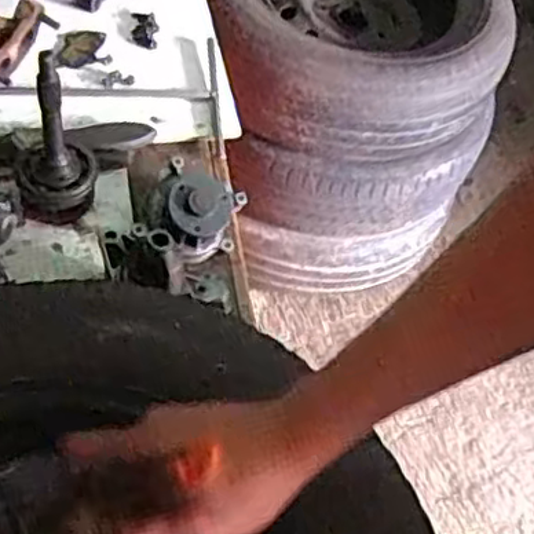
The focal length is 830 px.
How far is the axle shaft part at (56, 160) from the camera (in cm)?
78.9
